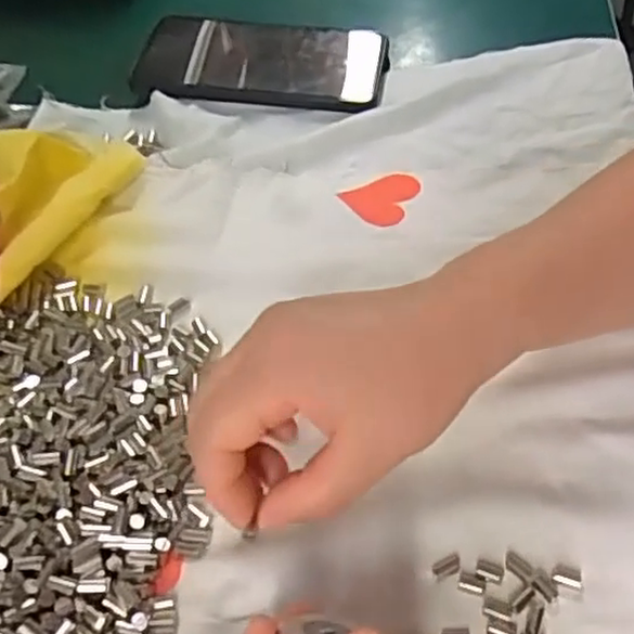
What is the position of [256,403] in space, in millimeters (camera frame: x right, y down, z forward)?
(-18, 29, 246)

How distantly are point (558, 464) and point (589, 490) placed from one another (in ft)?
0.056

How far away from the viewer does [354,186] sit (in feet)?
1.406

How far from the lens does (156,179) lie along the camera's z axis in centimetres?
44.5

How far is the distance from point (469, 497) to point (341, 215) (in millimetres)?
185

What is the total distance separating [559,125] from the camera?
43.9 centimetres

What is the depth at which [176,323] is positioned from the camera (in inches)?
15.15

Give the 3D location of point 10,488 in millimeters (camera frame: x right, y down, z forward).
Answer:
(-123, 71, 321)

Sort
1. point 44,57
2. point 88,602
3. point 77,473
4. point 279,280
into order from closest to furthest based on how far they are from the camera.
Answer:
point 88,602
point 77,473
point 279,280
point 44,57

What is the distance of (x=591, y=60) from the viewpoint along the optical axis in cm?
47.3

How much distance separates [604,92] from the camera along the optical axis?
451 mm

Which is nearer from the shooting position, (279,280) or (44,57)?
(279,280)

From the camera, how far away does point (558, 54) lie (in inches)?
18.86

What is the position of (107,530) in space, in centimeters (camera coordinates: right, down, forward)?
(-8.2, 8.7, 31.0)

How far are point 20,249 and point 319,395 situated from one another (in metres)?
0.224

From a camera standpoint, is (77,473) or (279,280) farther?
(279,280)

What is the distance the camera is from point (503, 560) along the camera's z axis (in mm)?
286

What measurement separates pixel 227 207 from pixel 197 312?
0.231 feet

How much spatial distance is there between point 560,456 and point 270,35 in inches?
14.08

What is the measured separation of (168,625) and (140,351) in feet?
0.430

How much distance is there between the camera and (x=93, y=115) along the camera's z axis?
49.7 cm

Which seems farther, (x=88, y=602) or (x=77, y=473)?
(x=77, y=473)

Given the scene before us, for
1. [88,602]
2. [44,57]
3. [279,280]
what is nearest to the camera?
[88,602]
